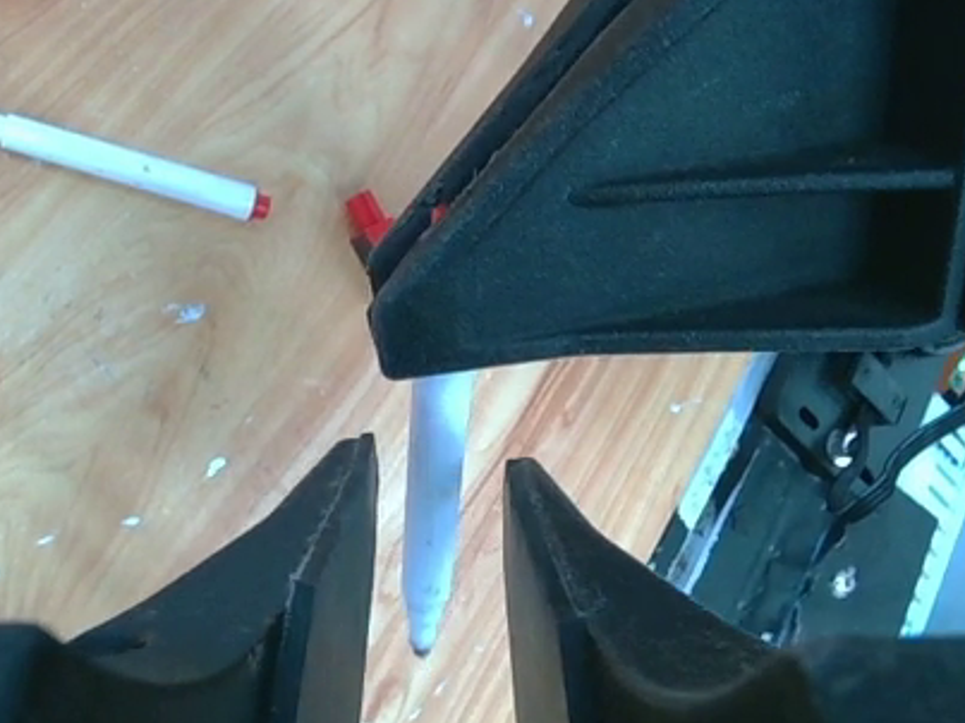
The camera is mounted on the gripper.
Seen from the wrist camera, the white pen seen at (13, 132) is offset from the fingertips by 11.2 cm left.
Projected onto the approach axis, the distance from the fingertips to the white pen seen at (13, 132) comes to 11.2 cm.
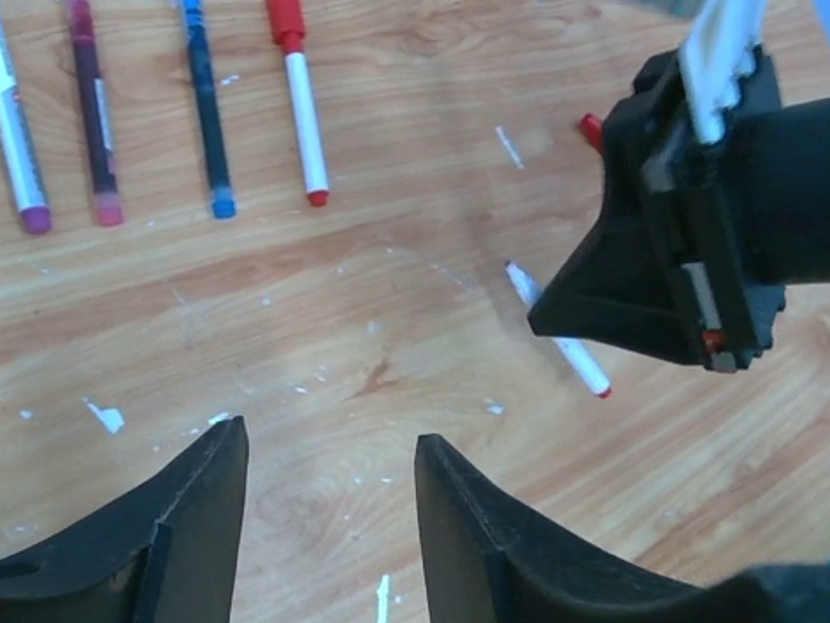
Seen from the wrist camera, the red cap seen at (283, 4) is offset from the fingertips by 2.7 cm left.
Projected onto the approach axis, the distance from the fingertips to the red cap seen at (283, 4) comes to 24.3 cm.
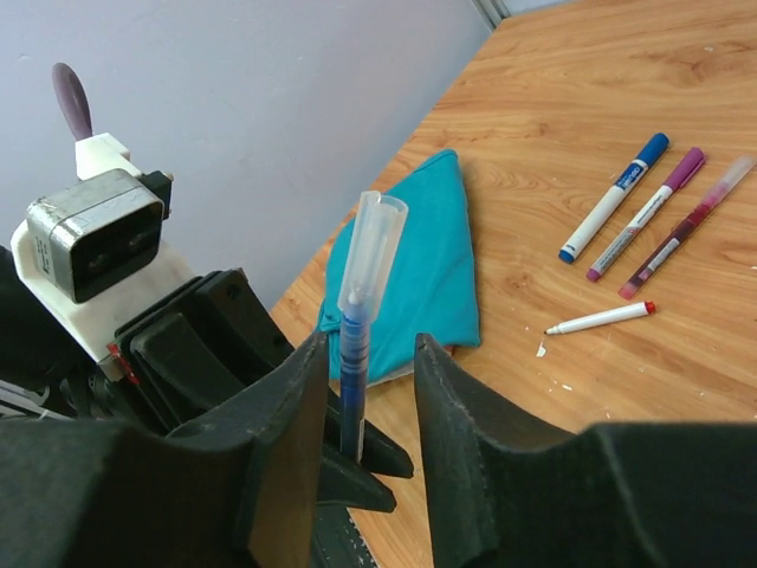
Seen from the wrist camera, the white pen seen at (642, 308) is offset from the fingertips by 20.6 cm right.
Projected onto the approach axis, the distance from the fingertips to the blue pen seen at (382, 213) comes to 1.3 cm.
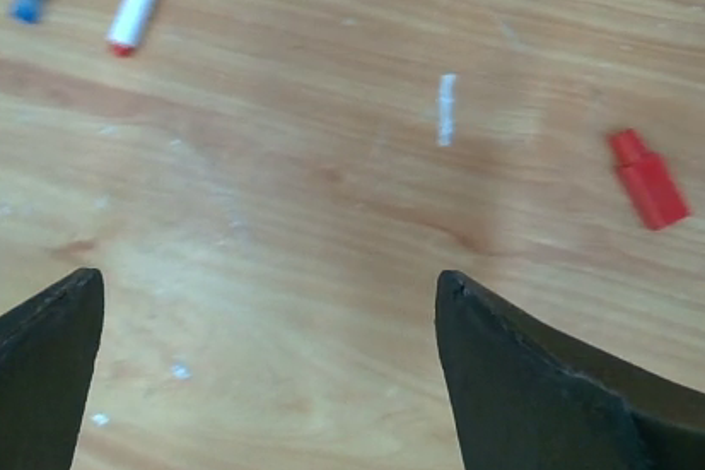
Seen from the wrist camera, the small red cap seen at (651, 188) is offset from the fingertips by 13.1 cm right.
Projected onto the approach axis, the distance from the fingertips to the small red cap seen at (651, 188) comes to 6.1 cm.
